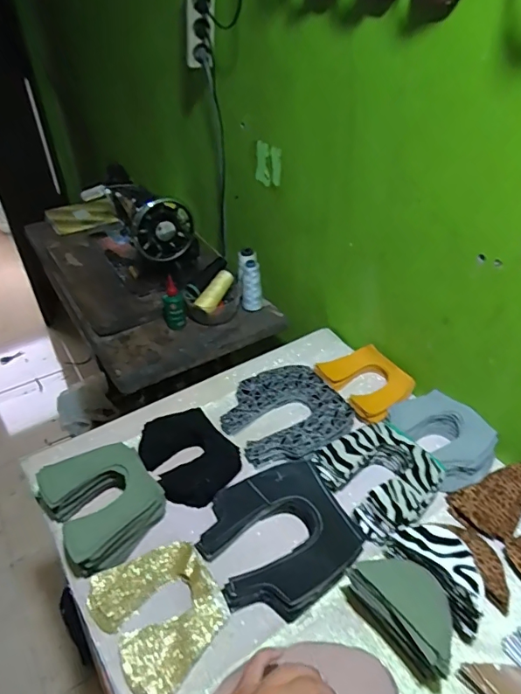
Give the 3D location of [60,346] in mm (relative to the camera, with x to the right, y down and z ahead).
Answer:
(-880, -2, 2150)

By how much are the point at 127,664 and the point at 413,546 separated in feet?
1.128

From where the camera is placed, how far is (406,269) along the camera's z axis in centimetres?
76.7

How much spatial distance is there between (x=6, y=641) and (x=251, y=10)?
1.522 meters

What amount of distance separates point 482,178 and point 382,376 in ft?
1.288

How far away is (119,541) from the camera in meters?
0.623

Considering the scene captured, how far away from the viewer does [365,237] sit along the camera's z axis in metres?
0.830

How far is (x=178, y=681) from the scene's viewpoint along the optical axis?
0.531 meters

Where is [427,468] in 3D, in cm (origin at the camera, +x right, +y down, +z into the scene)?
(23.3, 16.8, 67.8)

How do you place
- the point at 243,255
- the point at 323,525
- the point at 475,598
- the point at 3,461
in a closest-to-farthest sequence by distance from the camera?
the point at 475,598 < the point at 323,525 < the point at 243,255 < the point at 3,461

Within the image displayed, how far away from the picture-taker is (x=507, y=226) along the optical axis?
58.5 centimetres

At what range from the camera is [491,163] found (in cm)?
56.8

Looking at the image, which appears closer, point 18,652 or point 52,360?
point 18,652

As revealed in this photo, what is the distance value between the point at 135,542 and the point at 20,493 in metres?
1.129

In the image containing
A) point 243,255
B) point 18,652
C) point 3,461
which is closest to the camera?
point 243,255

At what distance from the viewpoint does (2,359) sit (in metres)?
2.189

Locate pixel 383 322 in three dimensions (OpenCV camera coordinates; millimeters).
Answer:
(222, -43, 881)

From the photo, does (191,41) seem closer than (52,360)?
Yes

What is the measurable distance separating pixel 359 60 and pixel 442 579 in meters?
0.678

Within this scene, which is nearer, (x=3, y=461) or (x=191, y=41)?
(x=191, y=41)

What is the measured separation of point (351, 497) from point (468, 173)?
46.2 centimetres

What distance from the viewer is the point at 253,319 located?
106.1 centimetres

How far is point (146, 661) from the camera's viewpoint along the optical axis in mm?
537
